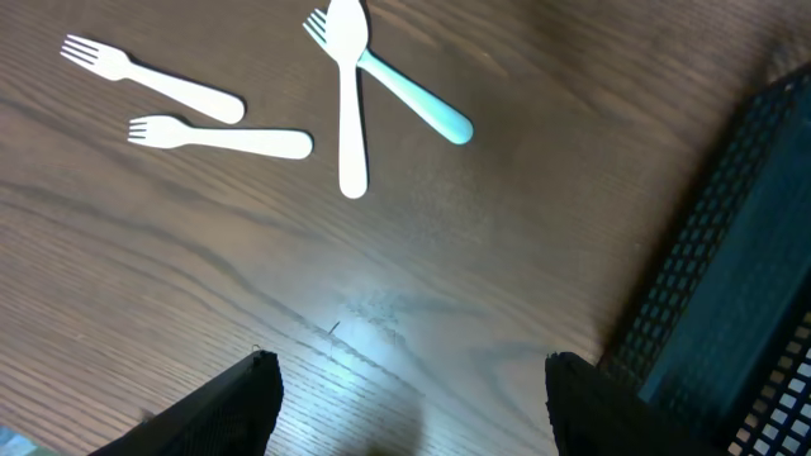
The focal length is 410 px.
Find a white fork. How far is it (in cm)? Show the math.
Position in the image: (159, 132)
Endpoints: (129, 128), (312, 144)
Size in pixels = √((312 − 129)² + (144 − 128)²) = 184 px
Actual size ≈ 16.0 cm
Distance from the camera = focal length × actual size / size in pixels = 410 × 16.0 / 184 = 35.7 cm
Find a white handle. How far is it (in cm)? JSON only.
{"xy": [212, 101], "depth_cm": 34.2}
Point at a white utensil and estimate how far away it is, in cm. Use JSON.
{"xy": [103, 58], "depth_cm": 34.8}
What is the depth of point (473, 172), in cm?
33.1
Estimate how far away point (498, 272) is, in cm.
33.0
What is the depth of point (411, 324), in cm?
33.5
